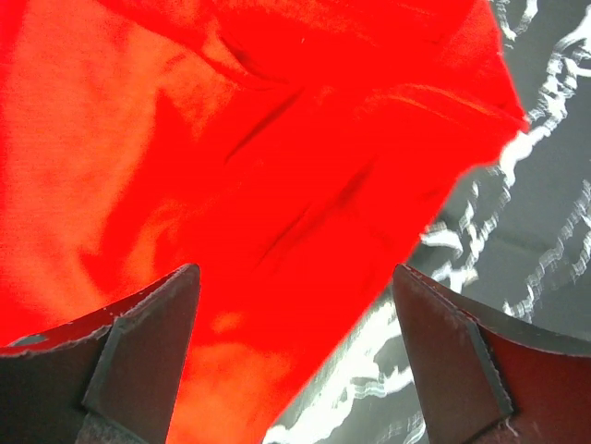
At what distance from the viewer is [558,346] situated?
67 millimetres

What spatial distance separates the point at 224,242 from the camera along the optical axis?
164 millimetres

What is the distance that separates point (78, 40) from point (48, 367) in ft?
0.479

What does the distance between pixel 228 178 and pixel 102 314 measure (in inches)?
3.27

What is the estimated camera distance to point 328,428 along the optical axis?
18.3 cm

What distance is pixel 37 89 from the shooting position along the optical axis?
154mm

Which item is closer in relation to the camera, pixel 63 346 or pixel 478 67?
pixel 63 346

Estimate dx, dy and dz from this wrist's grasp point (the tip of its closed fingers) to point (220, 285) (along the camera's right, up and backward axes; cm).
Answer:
(-3.4, -0.8, -1.7)

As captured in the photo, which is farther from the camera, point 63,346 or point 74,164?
point 74,164

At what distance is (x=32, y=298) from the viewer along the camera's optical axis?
0.163 meters

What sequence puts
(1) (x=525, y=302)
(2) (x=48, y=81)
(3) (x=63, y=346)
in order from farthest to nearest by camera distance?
(1) (x=525, y=302)
(2) (x=48, y=81)
(3) (x=63, y=346)

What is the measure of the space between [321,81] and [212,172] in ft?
0.203

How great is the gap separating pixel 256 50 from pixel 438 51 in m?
0.078

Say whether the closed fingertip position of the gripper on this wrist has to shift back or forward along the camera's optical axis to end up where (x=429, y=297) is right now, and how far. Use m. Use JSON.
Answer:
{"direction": "back", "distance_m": 0.040}

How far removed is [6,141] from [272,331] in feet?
0.475

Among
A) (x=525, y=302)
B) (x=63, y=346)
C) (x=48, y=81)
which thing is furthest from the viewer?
(x=525, y=302)

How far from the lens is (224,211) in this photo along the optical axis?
162mm

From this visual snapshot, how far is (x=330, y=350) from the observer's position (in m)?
0.176

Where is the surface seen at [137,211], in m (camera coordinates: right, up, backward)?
(-0.073, 0.007, -0.163)

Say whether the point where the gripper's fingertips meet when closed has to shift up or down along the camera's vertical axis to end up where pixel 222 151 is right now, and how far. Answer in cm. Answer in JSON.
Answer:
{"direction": "up", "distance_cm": 5.2}

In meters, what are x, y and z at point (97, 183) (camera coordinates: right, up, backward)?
(-0.090, 0.019, -0.160)

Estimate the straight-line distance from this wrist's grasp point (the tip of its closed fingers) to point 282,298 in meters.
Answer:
0.026

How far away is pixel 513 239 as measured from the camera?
169 mm

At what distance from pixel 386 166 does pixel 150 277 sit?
119mm

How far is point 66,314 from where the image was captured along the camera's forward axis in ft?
0.545

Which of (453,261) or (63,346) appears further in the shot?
(453,261)

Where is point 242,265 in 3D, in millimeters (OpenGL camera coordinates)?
(-26, -18, -166)
